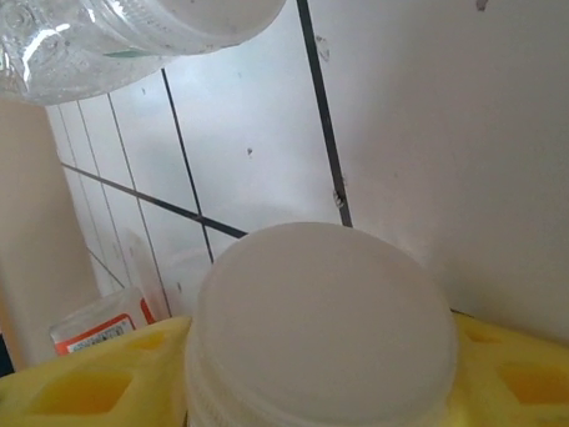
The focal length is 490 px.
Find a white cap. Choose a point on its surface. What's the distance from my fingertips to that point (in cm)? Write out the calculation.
Where the fingertips would meet: at (310, 339), depth ≈ 9.3 cm
White cap: at (322, 342), depth ≈ 7.0 cm
Ahead = object depth - fingertip depth = 7.0 - 9.3 = -2.3 cm
Right of the fingertips ≈ 0.1 cm
Down from the fingertips ≈ -0.8 cm
Distance = √(ahead² + right² + down²) = √((-2.3)² + 0.1² + (-0.8)²) = 2.4 cm
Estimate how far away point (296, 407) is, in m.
0.062
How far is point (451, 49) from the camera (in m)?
0.079
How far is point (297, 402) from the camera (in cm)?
6.2
